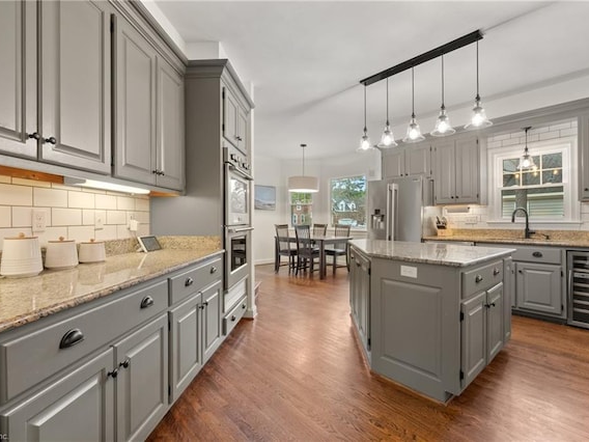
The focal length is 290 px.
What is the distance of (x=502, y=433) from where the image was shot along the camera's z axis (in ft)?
4.89

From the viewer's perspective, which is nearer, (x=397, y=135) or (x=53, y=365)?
(x=53, y=365)

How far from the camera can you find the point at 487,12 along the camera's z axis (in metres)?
2.17

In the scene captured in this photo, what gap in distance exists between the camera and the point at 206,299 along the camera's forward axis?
6.77ft

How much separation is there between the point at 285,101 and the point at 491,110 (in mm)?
2719

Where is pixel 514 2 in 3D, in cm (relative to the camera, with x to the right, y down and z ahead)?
(163, -162, 207)

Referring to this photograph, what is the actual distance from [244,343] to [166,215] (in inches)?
52.5

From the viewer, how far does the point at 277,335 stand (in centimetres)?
281

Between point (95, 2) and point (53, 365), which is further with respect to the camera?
point (95, 2)

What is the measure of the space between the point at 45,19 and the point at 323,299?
12.2 feet

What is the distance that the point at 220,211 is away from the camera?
94.8 inches

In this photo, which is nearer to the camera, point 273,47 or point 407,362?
point 407,362

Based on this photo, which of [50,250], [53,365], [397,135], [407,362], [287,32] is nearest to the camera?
[53,365]

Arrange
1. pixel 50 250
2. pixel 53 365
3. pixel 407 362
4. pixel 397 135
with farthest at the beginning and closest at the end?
1. pixel 397 135
2. pixel 407 362
3. pixel 50 250
4. pixel 53 365

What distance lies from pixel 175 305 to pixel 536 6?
3.30 m

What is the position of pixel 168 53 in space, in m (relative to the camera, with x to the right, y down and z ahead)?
(-0.95, -1.27, 2.21)

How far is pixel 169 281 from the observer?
159cm

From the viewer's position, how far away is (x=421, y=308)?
5.95ft

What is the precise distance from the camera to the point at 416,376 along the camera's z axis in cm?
185

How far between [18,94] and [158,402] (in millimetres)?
1501

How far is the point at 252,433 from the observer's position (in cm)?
155

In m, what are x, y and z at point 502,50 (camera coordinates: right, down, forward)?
(1.96, -1.60, 2.63)

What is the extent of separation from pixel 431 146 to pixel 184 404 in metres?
4.32
